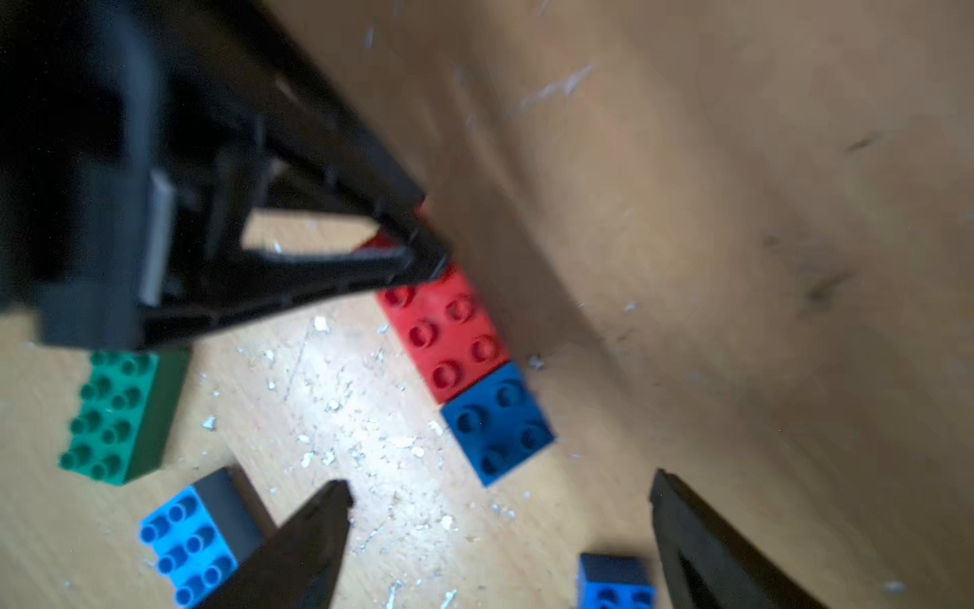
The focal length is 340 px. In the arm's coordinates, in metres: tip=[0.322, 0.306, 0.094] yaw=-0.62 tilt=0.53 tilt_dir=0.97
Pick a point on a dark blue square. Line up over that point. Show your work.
Dark blue square: pixel (495, 419)
Where the gripper would land: (493, 462)
Gap right in the picture ≈ 0.001 m
Gap up in the picture ≈ 0.014 m
Picture right, in the arm's axes = (cos(yaw), sin(yaw)) = (cos(-0.62), sin(-0.62)) = (0.814, -0.581)
Picture up, in the arm's axes = (-sin(yaw), cos(yaw)) = (0.581, 0.814)
Move = gap right × picture right + gap up × picture up = 0.001 × (0.814, -0.581) + 0.014 × (0.581, 0.814) = (0.009, 0.011) m
New position = tip + move = (0.322, 0.306) + (0.009, 0.011) = (0.331, 0.317) m
Length of the move = √(0.009² + 0.011²) = 0.014 m
Already lined up (within 0.02 m)? 0.014 < 0.02, so yes
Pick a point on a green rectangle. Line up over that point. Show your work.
Green rectangle: pixel (119, 426)
Where the gripper would land: (493, 462)
Gap right in the picture ≈ -0.184 m
Gap up in the picture ≈ -0.004 m
Picture right, in the arm's axes = (cos(yaw), sin(yaw)) = (cos(-0.62), sin(-0.62)) = (0.814, -0.581)
Picture up, in the arm's axes = (-sin(yaw), cos(yaw)) = (0.581, 0.814)
Move = gap right × picture right + gap up × picture up = -0.184 × (0.814, -0.581) + (-0.004) × (0.581, 0.814) = (-0.152, 0.104) m
New position = tip + move = (0.322, 0.306) + (-0.152, 0.104) = (0.170, 0.410) m
Length of the move = √((-0.152)² + 0.104²) = 0.184 m
Already lined up (within 0.02 m)? 0.184 ≥ 0.02, so no
